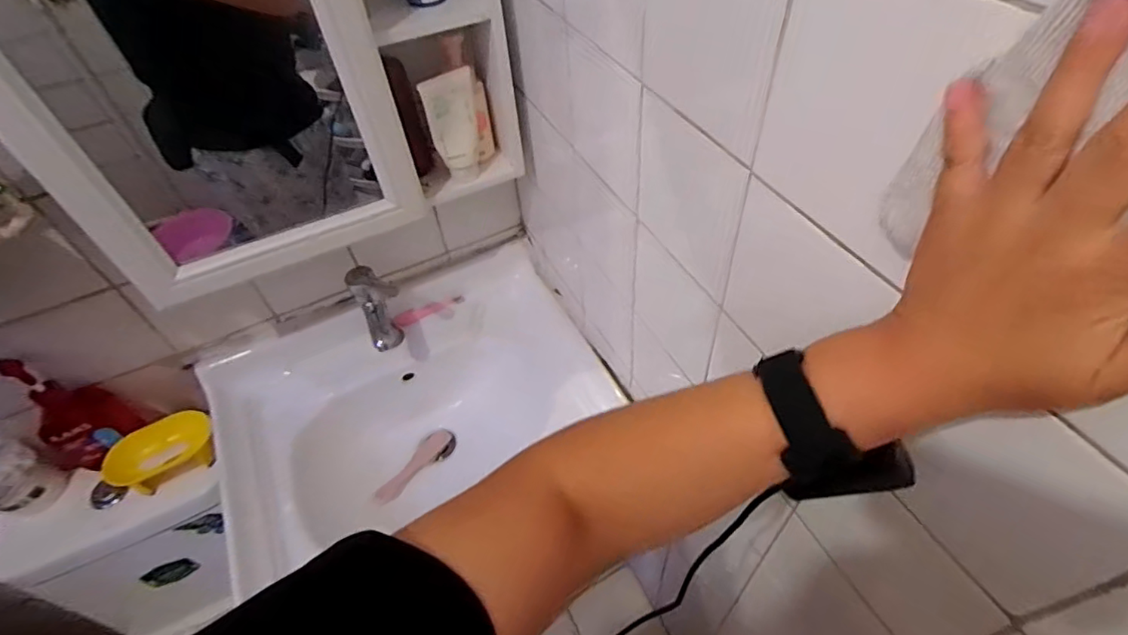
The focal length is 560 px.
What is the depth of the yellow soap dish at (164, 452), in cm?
90.8
